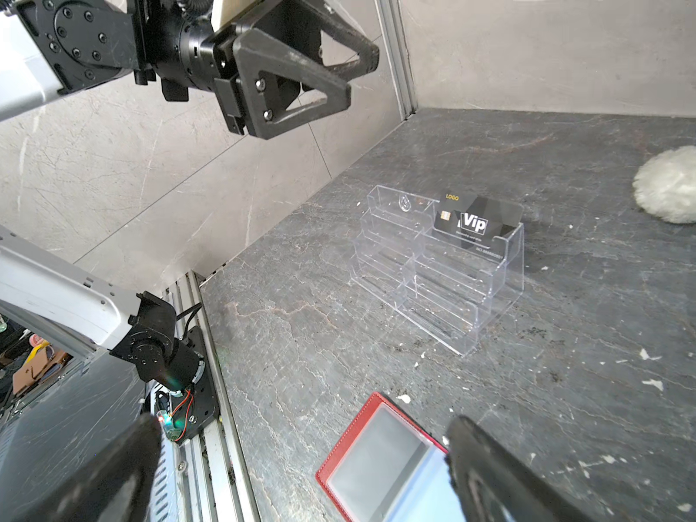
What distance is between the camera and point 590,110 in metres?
0.561

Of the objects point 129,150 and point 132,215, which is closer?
point 129,150

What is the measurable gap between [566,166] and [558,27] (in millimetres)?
226

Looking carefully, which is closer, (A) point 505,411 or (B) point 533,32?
(A) point 505,411

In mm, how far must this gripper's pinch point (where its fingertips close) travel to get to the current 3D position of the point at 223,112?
221

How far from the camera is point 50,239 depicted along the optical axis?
0.516 meters

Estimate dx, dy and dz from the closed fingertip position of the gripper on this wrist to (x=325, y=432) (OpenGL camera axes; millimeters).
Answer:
(-13, -131, -238)

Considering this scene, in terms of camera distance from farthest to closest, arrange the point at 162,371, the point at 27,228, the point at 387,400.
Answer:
the point at 27,228 → the point at 162,371 → the point at 387,400

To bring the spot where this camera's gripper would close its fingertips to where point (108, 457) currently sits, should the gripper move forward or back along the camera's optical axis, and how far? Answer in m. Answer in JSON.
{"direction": "back", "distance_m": 0.028}

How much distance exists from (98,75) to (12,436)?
2.461 ft

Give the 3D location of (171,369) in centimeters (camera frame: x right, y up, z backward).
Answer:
(-25.9, -15.0, -39.5)

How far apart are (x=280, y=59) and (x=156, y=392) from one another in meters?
0.472

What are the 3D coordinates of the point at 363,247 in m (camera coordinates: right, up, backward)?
(0.023, 0.022, -0.508)

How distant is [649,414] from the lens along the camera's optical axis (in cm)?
26.6

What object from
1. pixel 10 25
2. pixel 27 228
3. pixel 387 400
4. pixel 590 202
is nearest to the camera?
pixel 10 25

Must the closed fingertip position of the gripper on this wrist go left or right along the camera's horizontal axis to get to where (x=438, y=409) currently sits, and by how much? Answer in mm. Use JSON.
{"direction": "right", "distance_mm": 104}

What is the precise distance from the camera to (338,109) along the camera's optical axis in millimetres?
201

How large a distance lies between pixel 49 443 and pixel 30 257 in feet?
1.349

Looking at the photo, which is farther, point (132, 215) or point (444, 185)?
point (132, 215)

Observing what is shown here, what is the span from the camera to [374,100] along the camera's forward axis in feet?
2.630

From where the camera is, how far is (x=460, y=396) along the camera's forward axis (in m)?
0.314

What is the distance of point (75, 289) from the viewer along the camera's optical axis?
0.999 ft

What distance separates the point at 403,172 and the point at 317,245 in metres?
0.229

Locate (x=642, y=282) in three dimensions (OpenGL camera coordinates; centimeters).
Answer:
(28.4, -1.9, -33.3)

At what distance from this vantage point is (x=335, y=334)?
41.5 centimetres

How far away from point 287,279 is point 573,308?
0.396 metres

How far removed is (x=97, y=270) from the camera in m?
0.585
